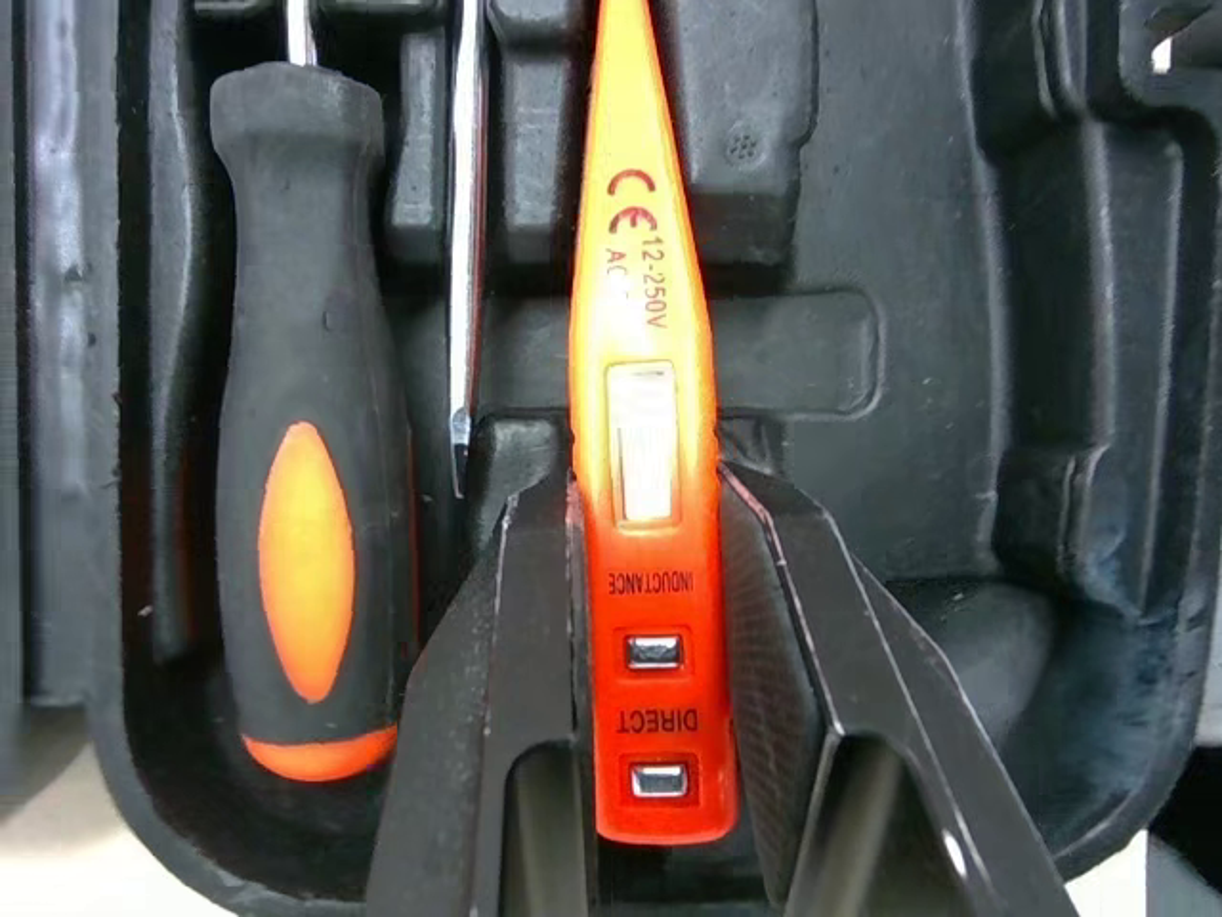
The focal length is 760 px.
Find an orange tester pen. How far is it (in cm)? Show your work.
Pixel: (642, 289)
Endpoints: (569, 427), (716, 419)
Span in the image = √((716 − 569)² + (427 − 419)²) = 147 px
True span ≈ 1.8 cm
Distance = focal length × true span ÷ span in the image = 760 × 1.8 ÷ 147 = 9.3 cm
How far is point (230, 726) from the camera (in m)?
0.116
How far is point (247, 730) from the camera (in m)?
0.102
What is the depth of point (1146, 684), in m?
0.108
